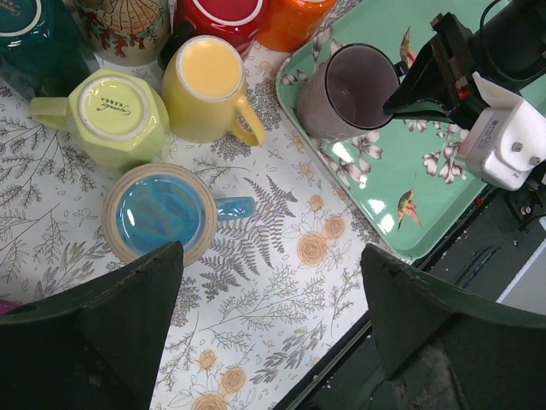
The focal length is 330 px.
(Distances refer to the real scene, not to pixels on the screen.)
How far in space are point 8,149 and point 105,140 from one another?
5.88 inches

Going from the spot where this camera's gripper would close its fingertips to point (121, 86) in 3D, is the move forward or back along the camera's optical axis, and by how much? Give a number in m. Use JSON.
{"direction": "forward", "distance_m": 0.096}

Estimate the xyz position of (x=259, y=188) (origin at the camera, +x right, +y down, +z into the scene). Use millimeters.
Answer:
(-17, -23, 391)

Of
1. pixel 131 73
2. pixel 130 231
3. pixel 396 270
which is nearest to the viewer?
pixel 396 270

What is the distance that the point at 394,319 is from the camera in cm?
10.7

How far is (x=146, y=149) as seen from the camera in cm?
26.4

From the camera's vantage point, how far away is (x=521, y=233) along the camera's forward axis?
0.520 meters

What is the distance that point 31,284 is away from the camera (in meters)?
0.316

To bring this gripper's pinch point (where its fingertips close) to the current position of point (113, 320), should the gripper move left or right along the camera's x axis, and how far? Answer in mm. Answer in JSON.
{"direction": "left", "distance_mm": 40}

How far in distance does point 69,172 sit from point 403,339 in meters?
0.343

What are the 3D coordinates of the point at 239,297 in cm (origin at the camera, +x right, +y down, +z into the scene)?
(-4.0, 10.2, 37.9)

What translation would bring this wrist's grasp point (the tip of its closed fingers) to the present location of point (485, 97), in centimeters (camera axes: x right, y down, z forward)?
(14.6, -9.5, 7.6)

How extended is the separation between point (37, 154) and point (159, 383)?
26.4cm

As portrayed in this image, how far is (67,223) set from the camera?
1.074ft

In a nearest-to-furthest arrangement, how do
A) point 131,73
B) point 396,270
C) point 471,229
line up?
point 396,270
point 131,73
point 471,229

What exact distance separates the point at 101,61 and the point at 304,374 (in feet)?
1.375

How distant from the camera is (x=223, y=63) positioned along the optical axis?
0.910 feet

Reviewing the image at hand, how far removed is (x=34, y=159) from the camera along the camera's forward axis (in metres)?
0.320

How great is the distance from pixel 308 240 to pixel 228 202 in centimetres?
15.4

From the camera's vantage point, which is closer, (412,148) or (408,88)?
(408,88)

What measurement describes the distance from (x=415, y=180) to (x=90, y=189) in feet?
1.312

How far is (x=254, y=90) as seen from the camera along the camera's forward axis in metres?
0.393

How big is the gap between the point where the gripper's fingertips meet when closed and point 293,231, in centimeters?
25.5

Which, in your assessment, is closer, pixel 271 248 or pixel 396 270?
pixel 396 270

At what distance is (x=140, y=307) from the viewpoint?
102 millimetres

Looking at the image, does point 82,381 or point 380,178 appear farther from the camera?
point 380,178

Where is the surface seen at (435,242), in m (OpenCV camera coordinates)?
(0.219, 0.046, 0.449)
